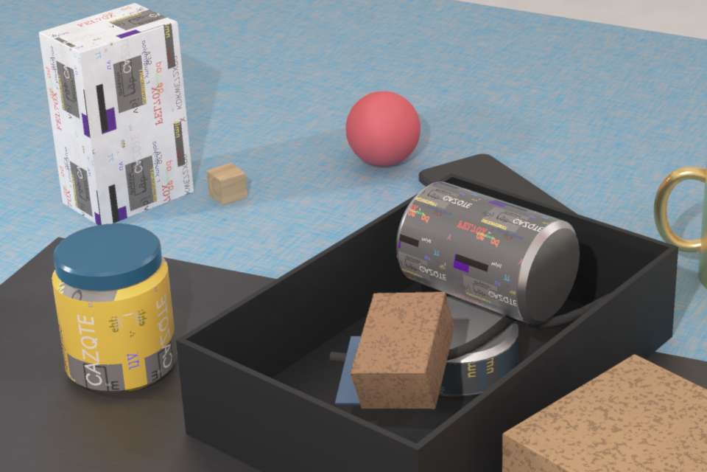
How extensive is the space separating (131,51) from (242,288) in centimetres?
22.0

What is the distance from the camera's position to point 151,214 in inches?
53.63

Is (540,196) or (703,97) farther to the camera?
(703,97)

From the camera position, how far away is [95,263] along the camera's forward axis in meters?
1.089

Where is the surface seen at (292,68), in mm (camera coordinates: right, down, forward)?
(-62, -171, 1633)

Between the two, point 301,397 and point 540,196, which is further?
point 540,196

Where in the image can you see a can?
(488, 251)

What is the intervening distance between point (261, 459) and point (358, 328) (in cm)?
17.9

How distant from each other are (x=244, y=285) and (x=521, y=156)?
1.044 feet

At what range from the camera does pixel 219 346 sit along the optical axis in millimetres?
1074

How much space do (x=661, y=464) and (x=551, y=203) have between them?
0.433 m

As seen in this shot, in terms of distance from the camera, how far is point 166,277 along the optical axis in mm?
1113

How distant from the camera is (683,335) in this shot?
116.4cm

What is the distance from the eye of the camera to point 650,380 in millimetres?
1010

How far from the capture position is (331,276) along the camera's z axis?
1.150 meters

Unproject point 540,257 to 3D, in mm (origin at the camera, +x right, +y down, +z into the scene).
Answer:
(125, 15, 1066)

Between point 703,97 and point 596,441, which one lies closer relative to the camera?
point 596,441

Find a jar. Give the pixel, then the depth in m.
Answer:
(114, 307), 1.086 m

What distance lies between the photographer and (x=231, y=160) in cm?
145.0
